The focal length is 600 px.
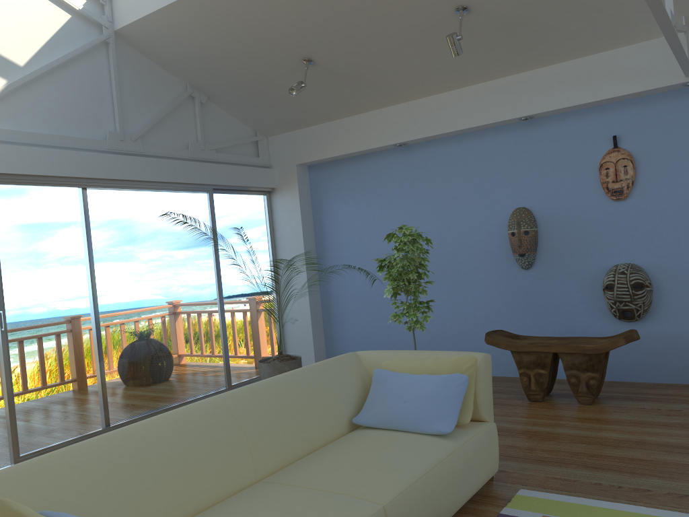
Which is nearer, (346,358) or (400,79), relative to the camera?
(346,358)

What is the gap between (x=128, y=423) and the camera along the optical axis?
4801mm

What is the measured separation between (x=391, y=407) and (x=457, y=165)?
309 centimetres

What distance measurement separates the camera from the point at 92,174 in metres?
4.65

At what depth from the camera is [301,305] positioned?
632 cm

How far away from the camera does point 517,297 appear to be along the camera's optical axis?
17.1ft

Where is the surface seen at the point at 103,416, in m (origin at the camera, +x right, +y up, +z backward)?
(-1.88, -1.23, -4.65)

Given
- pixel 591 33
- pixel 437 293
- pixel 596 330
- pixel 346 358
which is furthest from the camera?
pixel 437 293

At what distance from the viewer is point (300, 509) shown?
207 cm

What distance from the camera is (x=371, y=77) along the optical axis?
516 cm

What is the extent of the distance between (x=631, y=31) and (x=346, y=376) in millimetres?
3222

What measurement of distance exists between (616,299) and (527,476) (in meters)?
2.08

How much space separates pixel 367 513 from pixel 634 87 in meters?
3.79

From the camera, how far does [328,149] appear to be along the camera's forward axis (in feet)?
19.7

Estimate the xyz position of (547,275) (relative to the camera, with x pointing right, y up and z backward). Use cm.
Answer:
(171, -14, -504)

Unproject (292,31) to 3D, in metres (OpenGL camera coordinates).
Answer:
(-0.41, 1.78, -4.70)

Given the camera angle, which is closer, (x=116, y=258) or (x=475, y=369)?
(x=475, y=369)

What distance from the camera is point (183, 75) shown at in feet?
17.9

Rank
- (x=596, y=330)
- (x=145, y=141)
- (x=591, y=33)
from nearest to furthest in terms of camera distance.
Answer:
(x=591, y=33)
(x=596, y=330)
(x=145, y=141)

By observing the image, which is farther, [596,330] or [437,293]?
[437,293]

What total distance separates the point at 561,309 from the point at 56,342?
3980 millimetres

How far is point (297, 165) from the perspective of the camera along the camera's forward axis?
6260 mm

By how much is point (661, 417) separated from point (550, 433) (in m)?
0.76
